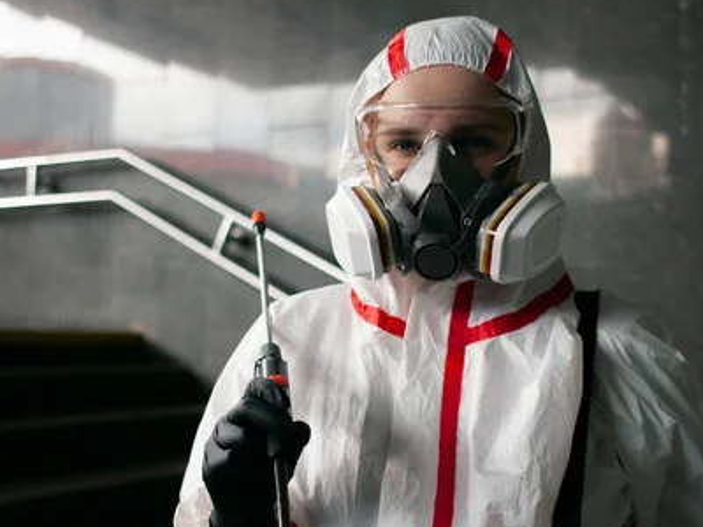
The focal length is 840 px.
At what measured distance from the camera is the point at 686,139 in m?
2.21

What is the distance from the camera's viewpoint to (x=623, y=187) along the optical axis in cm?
229

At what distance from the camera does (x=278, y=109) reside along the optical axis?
292 centimetres

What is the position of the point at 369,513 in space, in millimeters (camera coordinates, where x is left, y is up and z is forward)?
(-20, -269, 892)

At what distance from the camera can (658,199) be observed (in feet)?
7.35

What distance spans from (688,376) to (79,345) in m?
2.47

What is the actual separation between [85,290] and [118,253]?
0.23m

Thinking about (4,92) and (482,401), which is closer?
(482,401)

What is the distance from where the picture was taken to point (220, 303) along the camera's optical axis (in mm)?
3028

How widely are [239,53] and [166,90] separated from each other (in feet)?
1.20

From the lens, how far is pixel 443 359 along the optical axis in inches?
36.4

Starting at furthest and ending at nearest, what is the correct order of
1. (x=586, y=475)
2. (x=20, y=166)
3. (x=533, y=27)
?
(x=20, y=166) > (x=533, y=27) > (x=586, y=475)

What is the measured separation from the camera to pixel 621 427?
2.95 feet

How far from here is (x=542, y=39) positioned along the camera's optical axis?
241cm

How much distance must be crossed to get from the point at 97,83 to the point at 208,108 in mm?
586

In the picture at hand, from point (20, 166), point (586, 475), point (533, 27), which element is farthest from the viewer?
point (20, 166)

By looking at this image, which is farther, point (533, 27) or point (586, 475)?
point (533, 27)

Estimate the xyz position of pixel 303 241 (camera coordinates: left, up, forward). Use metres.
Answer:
(0.16, 0.07, 2.82)

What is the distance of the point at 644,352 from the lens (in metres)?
0.95

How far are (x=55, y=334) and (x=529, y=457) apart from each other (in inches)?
97.8

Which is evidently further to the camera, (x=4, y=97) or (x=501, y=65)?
(x=4, y=97)

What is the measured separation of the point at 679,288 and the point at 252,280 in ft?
4.55

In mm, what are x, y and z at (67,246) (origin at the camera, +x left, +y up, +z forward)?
(1160, 67, 3432)
